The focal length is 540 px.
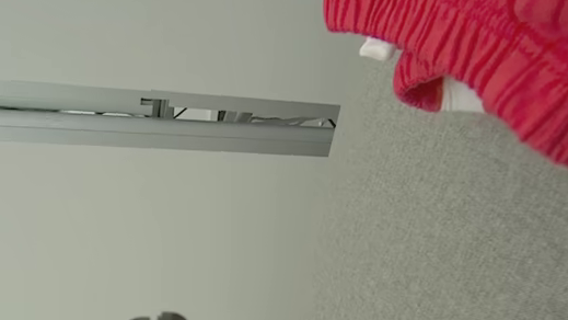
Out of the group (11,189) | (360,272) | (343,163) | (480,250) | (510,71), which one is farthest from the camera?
(11,189)

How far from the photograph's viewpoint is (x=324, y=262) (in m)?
0.39

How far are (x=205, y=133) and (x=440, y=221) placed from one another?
1.630 ft

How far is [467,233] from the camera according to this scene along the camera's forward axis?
240 mm

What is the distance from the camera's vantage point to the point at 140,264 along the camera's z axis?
0.74 m

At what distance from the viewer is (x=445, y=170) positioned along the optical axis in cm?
26.4

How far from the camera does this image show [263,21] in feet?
2.30

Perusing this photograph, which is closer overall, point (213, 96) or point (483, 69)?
point (483, 69)

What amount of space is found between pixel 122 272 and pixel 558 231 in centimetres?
63.9

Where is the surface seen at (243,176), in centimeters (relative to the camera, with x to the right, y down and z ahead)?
(-5.6, 2.2, 74.4)

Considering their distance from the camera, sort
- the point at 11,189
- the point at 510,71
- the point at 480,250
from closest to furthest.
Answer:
the point at 510,71
the point at 480,250
the point at 11,189

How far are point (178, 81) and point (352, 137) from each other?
366mm

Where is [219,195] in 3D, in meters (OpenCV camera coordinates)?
(-0.088, 0.046, 0.742)

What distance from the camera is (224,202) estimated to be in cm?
74.6

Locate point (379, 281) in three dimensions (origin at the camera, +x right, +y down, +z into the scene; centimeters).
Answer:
(5.1, 6.6, 30.4)

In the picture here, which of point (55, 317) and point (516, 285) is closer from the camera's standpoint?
point (516, 285)

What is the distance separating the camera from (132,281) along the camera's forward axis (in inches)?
29.29

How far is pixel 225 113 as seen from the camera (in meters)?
0.73

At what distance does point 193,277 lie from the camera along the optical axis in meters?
0.76

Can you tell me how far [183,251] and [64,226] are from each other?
0.17m

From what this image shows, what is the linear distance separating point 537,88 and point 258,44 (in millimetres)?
586

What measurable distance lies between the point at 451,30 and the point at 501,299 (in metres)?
0.11

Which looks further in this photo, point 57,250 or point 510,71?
point 57,250
